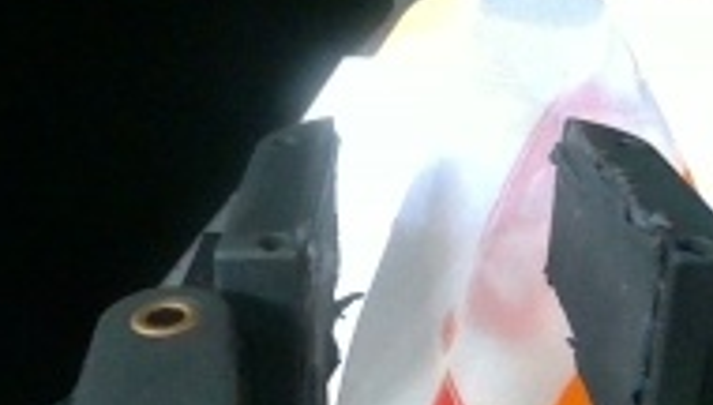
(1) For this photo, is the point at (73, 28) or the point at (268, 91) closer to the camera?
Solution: The nearer one is the point at (73, 28).
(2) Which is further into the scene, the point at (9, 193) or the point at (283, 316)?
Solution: The point at (9, 193) is farther.
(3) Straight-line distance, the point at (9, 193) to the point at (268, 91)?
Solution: It comes to 42.8 cm.
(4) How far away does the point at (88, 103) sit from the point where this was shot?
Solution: 110.1 cm, roughly.
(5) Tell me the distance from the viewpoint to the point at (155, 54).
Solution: That's 115.5 cm.
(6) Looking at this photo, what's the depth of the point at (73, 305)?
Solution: It's about 115.2 cm away.
